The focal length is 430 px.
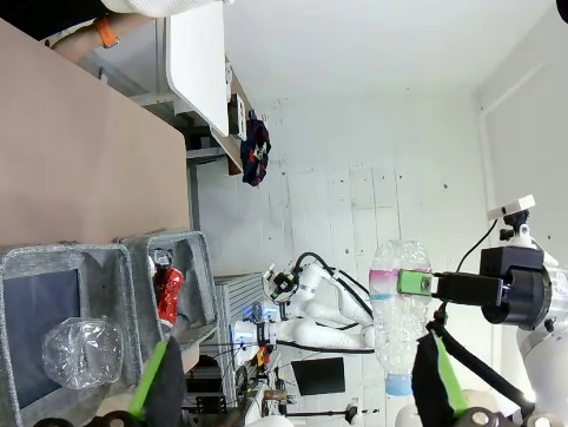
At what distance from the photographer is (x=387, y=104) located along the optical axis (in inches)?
141.65

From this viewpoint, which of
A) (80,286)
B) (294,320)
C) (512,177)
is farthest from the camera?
(512,177)

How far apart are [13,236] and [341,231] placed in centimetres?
324.2

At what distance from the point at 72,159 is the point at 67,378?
12.49 inches

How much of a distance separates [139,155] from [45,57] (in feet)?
1.082

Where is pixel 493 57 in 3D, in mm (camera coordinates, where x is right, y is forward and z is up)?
(1545, 2764, 1170)

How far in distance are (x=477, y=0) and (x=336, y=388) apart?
271.2 centimetres

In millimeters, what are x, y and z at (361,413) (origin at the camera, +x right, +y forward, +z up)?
(652, 3249, -1653)

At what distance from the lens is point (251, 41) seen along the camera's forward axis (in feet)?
8.570

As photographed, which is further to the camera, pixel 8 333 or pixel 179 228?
pixel 179 228

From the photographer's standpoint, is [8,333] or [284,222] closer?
[8,333]

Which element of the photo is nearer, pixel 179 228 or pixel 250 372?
pixel 179 228

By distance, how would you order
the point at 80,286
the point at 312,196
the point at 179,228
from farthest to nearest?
1. the point at 312,196
2. the point at 179,228
3. the point at 80,286

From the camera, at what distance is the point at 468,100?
3490mm

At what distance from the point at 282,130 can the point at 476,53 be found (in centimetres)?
177.1

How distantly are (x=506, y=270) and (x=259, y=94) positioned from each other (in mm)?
3271

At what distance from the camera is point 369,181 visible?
357.4 cm

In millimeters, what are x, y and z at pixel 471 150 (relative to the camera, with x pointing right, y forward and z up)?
(1634, 3455, 562)

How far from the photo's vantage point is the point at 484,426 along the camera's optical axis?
3.51 inches

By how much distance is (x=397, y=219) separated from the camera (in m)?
3.512

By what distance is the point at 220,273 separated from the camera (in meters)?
3.710

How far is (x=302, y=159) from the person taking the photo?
144.86 inches

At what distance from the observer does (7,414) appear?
12.22 inches
